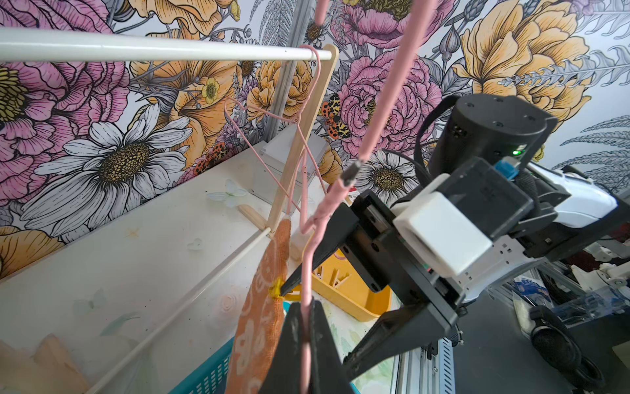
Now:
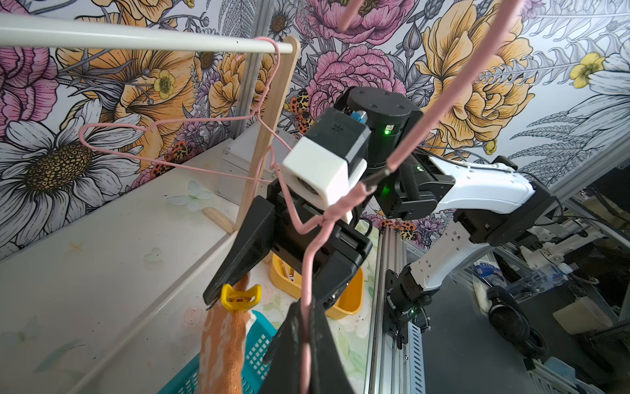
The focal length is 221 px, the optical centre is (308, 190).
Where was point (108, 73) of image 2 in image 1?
[166, 81]
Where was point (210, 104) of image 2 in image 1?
[248, 108]
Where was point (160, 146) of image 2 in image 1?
[203, 146]
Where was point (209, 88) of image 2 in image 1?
[247, 94]
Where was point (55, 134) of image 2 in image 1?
[123, 133]
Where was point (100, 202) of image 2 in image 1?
[152, 195]
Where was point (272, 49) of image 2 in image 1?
[313, 57]
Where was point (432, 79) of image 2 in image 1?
[471, 82]
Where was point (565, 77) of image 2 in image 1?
[628, 78]
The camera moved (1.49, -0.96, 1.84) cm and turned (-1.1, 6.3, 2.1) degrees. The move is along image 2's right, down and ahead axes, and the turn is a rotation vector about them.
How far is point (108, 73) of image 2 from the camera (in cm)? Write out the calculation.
Match in image 1: (166, 81)
Lens distortion: small, but non-square pixels can throw off triangulation
Depth ~ 40.6 cm
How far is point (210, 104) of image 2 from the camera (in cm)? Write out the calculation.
Match in image 1: (248, 108)
Lens distortion: small
Without the rotation = (248, 108) rotated by (1.1, -6.3, -2.1) degrees = (217, 103)
Disparity in x = 217 - 210 = 7 px, too small to triangulate
Depth ~ 71.8 cm
